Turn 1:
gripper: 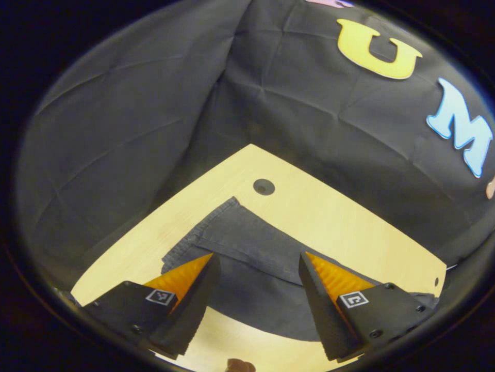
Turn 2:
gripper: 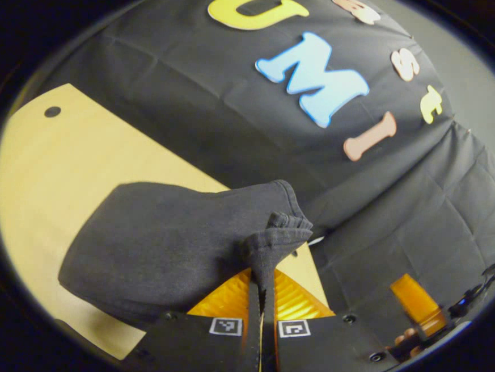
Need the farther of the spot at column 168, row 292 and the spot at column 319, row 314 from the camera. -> spot at column 168, row 292
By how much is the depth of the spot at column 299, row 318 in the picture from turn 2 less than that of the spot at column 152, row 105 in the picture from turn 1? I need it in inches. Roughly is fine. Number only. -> 16
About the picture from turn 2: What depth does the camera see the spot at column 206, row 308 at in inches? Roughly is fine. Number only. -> 3
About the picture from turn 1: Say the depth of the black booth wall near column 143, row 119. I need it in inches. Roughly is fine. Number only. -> 18
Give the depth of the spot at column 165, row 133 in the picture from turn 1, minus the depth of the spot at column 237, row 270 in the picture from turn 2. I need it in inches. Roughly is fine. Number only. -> 15
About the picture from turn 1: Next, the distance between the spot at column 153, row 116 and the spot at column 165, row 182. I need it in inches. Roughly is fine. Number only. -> 11
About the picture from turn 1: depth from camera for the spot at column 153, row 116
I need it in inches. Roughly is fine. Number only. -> 19
